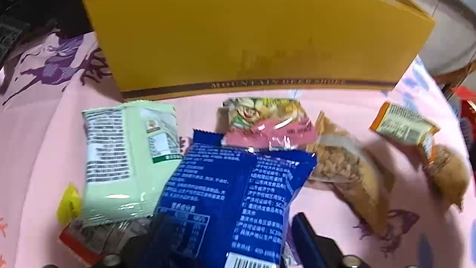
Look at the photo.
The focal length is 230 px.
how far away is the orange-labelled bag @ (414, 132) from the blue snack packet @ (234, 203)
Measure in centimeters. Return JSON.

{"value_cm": 20.2}

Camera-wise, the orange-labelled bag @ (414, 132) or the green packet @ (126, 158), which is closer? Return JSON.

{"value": "green packet"}

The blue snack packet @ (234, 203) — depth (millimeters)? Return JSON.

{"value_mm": 121}

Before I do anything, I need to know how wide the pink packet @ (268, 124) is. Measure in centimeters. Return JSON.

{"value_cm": 5.8}

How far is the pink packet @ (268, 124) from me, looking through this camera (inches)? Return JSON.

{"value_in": 6.0}

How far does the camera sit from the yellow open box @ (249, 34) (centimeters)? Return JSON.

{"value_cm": 16.0}

